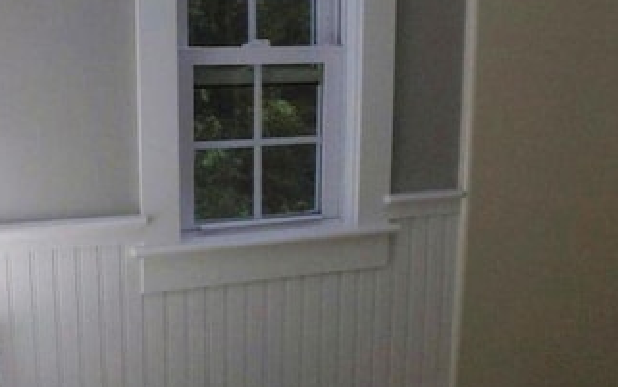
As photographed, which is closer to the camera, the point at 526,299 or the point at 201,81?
the point at 201,81

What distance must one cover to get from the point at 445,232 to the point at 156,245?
84 centimetres

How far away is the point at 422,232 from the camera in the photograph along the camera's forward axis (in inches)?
90.6

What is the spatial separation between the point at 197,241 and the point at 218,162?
230mm

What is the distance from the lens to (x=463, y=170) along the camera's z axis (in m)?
2.32

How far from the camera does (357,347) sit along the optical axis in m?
2.27

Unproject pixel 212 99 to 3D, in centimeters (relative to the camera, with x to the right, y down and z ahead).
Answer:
(-25, -25, 208)

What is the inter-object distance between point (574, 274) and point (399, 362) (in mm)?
615

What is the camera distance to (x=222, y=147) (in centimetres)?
211

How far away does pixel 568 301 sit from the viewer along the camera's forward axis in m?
2.54

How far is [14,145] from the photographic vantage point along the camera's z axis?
1.78m

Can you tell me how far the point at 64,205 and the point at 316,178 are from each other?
720mm

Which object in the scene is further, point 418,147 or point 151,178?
point 418,147

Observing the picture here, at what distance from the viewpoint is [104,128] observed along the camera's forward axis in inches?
73.6

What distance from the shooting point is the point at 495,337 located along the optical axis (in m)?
2.45

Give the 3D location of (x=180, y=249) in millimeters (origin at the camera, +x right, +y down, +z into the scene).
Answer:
(-318, 138, 1965)

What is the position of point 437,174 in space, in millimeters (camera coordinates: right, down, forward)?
(351, -54, 2300)

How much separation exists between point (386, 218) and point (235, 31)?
65 centimetres

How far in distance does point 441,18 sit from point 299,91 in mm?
425

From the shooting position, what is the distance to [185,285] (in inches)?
78.8

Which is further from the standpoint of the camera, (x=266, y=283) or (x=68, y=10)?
(x=266, y=283)
